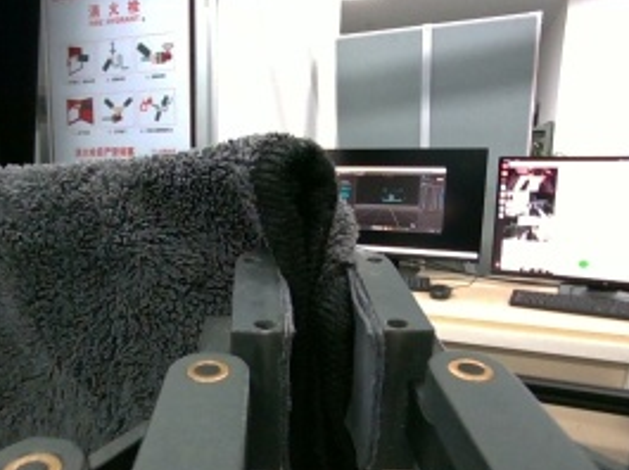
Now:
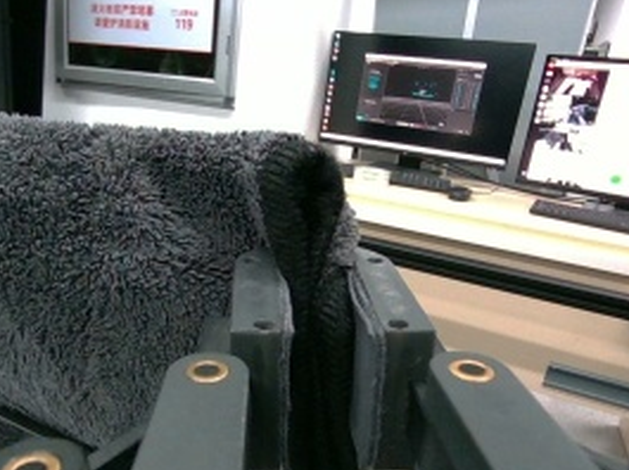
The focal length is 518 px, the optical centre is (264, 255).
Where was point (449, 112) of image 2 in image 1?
[419, 214]
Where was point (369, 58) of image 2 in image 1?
[337, 171]
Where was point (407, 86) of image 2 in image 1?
[376, 193]
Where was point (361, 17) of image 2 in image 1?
[326, 137]
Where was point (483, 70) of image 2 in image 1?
[443, 174]
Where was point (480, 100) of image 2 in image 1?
[445, 201]
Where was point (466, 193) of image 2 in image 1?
[446, 291]
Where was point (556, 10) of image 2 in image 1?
[500, 115]
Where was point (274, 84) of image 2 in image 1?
hidden
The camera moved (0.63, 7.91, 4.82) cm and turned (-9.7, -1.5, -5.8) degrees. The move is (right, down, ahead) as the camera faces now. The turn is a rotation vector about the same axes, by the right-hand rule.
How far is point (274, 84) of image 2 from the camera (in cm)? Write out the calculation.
In image 1: hidden, so can't triangulate
Estimated depth ~ 153.1 cm
